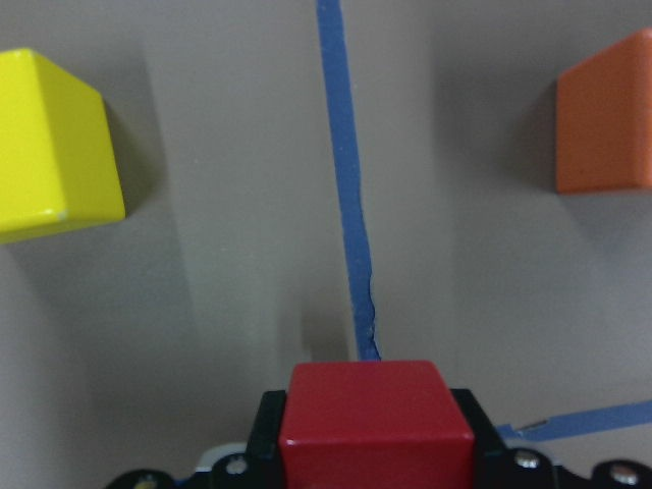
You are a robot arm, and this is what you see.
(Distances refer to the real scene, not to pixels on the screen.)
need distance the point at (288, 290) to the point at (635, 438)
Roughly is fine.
15 centimeters
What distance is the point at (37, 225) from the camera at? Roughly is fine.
13 centimeters
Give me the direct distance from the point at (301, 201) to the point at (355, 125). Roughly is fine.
3 centimeters
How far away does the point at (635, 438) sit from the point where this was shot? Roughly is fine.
19 centimeters
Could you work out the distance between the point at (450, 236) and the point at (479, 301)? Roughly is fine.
3 centimeters
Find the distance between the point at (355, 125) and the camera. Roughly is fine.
18 centimeters
